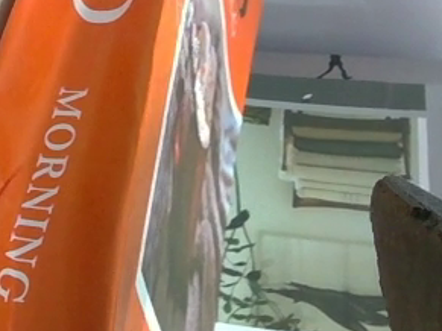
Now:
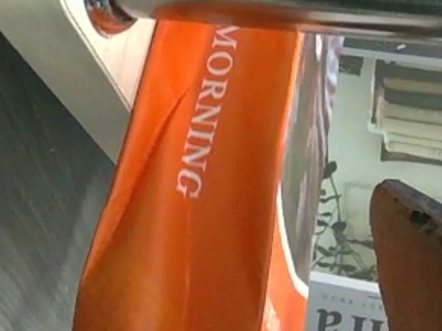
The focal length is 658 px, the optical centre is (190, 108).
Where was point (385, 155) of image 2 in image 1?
[296, 201]
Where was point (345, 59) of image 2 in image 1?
[253, 111]
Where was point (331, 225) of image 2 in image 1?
[246, 274]
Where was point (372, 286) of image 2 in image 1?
out of view
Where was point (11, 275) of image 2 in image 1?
out of view
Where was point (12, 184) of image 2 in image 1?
out of view
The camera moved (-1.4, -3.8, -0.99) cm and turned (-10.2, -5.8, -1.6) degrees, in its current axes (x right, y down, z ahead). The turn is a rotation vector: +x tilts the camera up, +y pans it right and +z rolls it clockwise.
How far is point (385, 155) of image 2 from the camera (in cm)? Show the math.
Match in image 1: (296, 201)
Lens distortion: small
With the camera's turn undone = (296, 201) rotated by (10.2, 5.8, 1.6) degrees = (363, 88)
Shift in y = 88 − 155 = -67 px
Pixels from centre = 88 − 108 = -20 px
Depth = (focal length × move down − pixels from centre × move ahead) / shift = (658 × (-3.8) − (-20) × (-0.99)) / (-67) = (-2500.4 − 19.8) / (-67) = -2520.2 / (-67) = 37.6 cm
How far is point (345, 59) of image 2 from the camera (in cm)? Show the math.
Match in image 1: (253, 111)
Lens distortion: small
With the camera's turn undone = (253, 111) rotated by (10.2, 5.8, 1.6) degrees = (324, -5)
Shift in y = -5 − 59 = -64 px
Pixels from centre = -5 − 108 = -113 px
Depth = (focal length × move down − pixels from centre × move ahead) / shift = (658 × (-3.8) − (-113) × (-0.99)) / (-64) = (-2500.4 − 111.87) / (-64) = -2612.27 / (-64) = 40.8 cm
